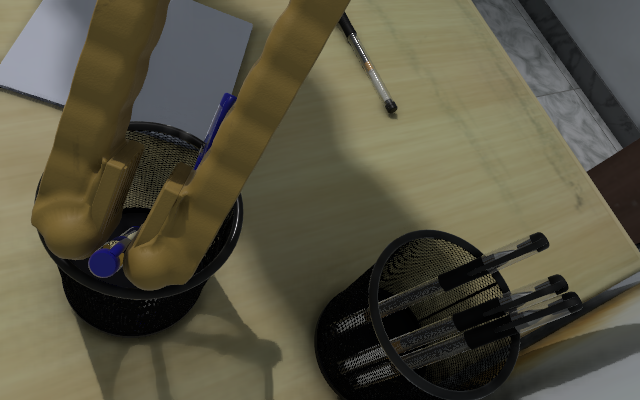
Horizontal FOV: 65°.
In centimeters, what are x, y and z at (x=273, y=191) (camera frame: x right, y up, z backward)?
(-3.5, 0.6, -37.5)

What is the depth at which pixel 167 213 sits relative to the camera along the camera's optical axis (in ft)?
0.604

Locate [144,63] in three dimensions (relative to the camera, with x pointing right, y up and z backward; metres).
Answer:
(-0.064, 0.050, -0.181)

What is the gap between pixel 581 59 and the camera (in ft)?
6.403

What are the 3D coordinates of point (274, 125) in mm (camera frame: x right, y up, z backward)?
(-16, 27, -178)

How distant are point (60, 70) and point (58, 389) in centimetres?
21.5

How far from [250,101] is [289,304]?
0.643 ft

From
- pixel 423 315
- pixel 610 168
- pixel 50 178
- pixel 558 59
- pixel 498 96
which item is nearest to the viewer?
pixel 50 178

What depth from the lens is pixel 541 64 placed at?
196.2 cm

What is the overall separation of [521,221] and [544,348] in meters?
0.127

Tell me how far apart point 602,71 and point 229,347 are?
2039mm

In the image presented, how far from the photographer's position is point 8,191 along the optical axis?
30.8cm

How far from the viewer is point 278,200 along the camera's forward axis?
37.3cm

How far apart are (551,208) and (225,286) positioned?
12.71 inches

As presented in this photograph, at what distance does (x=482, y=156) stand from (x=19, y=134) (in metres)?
0.381

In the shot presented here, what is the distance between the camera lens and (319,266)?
1.181 feet

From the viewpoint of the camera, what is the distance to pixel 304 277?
1.154 feet

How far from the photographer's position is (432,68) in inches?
20.03

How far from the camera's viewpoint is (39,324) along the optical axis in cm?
28.1

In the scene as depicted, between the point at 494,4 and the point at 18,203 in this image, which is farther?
the point at 494,4

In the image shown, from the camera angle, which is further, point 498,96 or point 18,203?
point 498,96

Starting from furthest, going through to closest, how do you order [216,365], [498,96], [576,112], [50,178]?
[576,112] > [498,96] > [216,365] > [50,178]

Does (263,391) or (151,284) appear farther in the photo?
(263,391)
